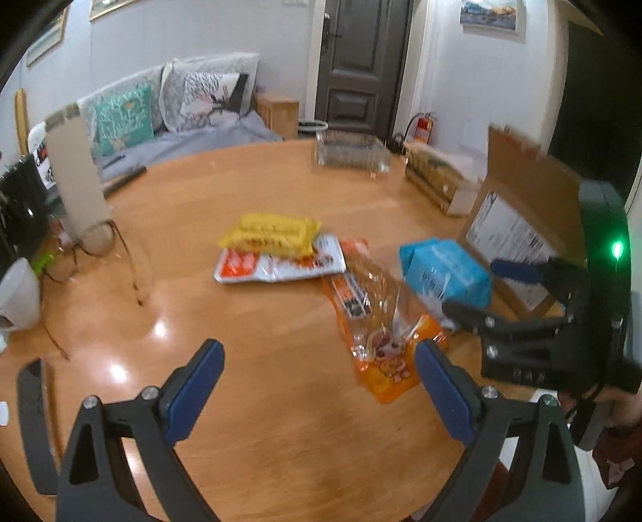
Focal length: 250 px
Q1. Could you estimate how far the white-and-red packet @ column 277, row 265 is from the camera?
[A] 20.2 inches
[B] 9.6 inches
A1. B

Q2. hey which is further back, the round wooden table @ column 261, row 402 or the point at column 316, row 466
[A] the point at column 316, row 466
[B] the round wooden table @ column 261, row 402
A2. B

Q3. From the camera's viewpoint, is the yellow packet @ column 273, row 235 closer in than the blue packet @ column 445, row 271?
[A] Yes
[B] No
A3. B

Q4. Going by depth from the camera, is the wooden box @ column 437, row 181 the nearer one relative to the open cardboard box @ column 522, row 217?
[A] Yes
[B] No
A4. B

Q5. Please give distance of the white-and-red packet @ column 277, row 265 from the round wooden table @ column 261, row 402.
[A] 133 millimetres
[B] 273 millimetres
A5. A

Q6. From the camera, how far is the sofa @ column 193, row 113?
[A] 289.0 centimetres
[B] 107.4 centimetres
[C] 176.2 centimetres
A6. B

